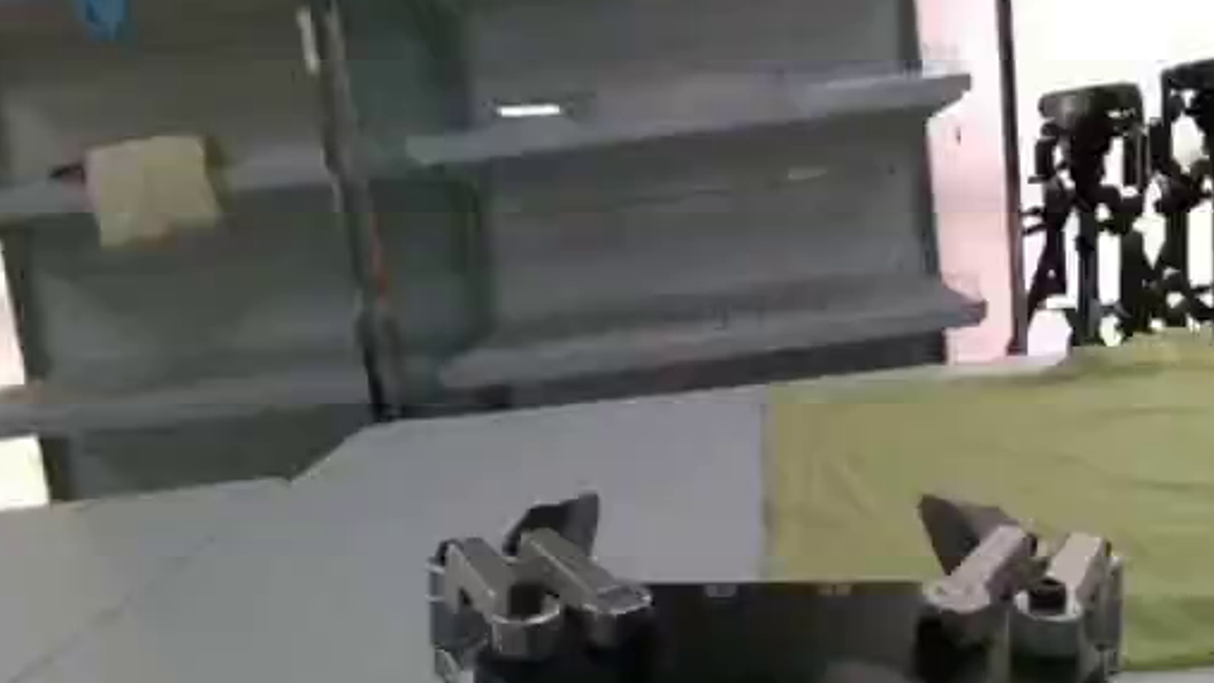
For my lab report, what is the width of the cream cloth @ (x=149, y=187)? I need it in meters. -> 0.199 m
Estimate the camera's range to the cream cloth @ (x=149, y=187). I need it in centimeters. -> 123.2 cm
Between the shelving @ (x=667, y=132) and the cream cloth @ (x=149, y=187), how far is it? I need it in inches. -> 32.4 in
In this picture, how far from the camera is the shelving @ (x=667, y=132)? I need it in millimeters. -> 1214 mm
